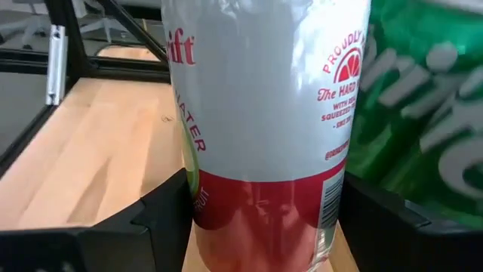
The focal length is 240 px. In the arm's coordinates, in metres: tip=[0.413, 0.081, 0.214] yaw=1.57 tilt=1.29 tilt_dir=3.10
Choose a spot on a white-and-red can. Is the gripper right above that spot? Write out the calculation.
White-and-red can: pixel (263, 113)
Spot straight below the gripper: below the image
Gap right in the image ≈ -0.013 m
Gap up in the image ≈ -0.023 m, after correcting for the viewing angle (in raw pixels, the point is above the landing spot)
Image right, in the arm's axes = (cos(yaw), sin(yaw)) = (cos(1.57), sin(1.57)) = (0.001, 1.000)
Image up, in the arm's axes = (-sin(yaw), cos(yaw)) = (-1.000, 0.001)
Move = gap right · image right + gap up · image up = -0.013 · (0.001, 1.000) + (-0.023) · (-1.000, 0.001) = (0.023, -0.013) m
Target = tip + move = (0.413, 0.081) + (0.023, -0.013) = (0.436, 0.068) m
Distance to move = √(0.023² + (-0.013)²) = 0.026 m
Lined up (within 0.02 m)? 0.026 ≥ 0.02, so no
